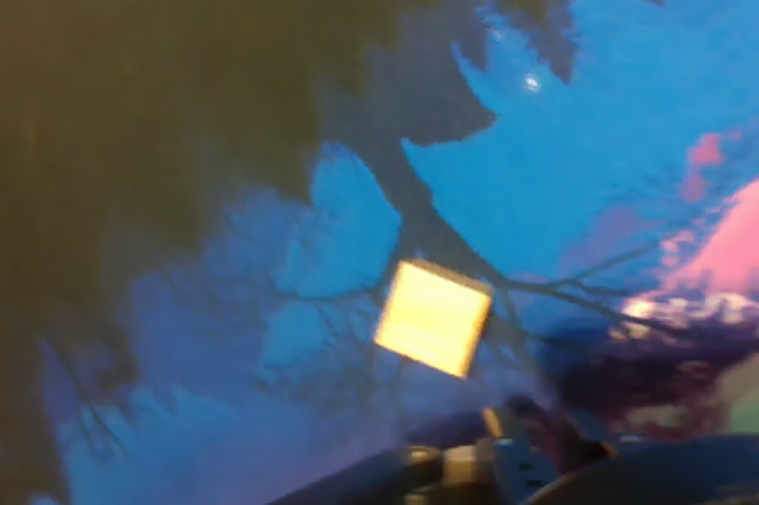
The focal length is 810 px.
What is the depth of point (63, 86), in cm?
32.0
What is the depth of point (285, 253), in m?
0.309
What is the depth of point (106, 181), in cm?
31.9
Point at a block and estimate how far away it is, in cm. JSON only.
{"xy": [435, 310], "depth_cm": 27.0}
